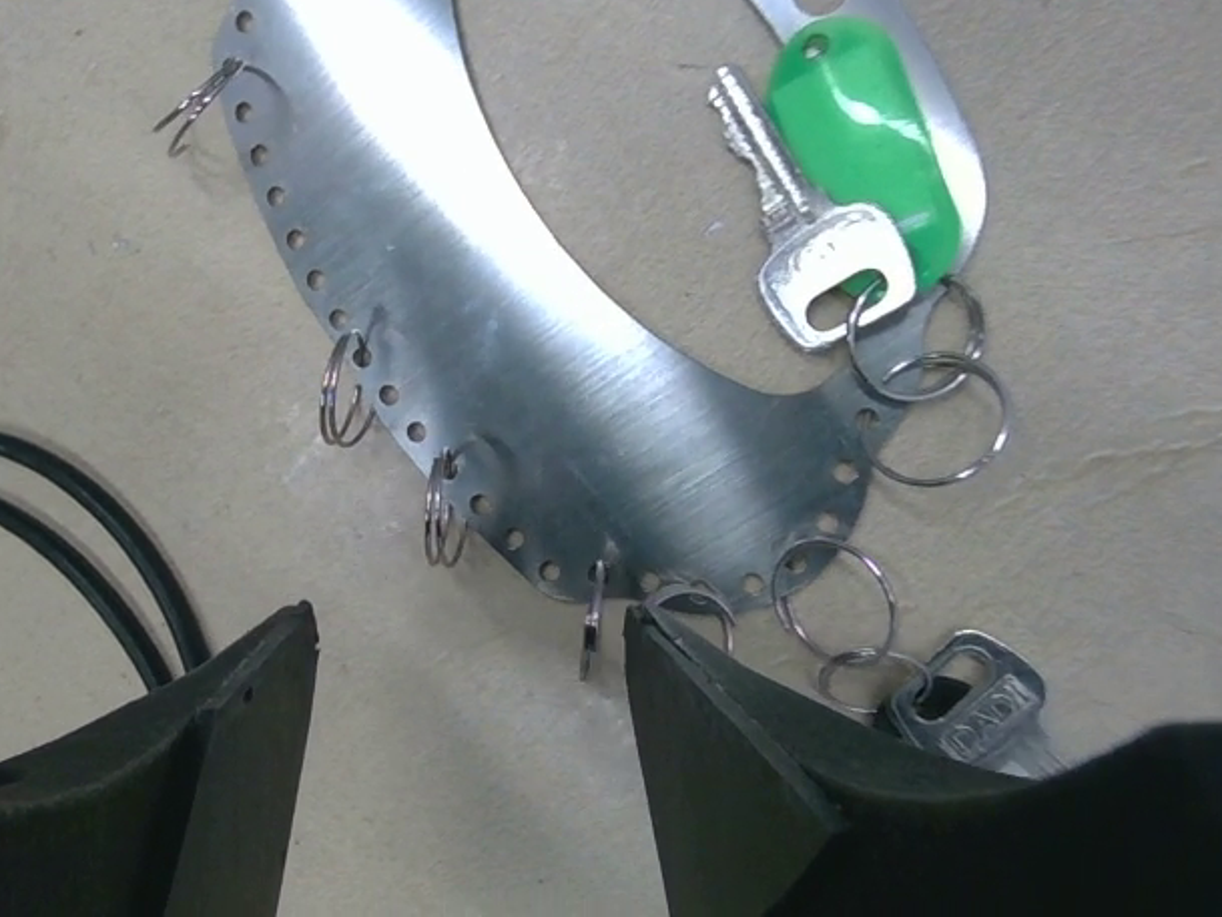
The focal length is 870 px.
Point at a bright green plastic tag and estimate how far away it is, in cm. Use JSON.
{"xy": [839, 93], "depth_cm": 14.6}
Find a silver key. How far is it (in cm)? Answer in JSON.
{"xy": [835, 243], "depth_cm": 15.0}
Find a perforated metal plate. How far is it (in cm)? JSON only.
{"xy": [645, 466], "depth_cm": 16.7}
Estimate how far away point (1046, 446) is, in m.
0.147
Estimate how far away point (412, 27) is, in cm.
17.0
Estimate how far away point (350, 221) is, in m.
0.178
